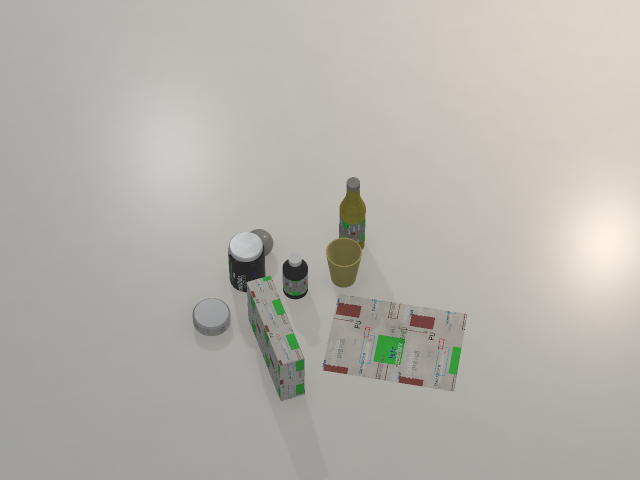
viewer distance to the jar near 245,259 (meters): 4.29
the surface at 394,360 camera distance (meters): 4.28
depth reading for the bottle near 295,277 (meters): 4.31
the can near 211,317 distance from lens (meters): 4.31
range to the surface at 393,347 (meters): 4.30
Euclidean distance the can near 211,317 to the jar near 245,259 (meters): 0.15
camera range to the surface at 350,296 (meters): 4.39
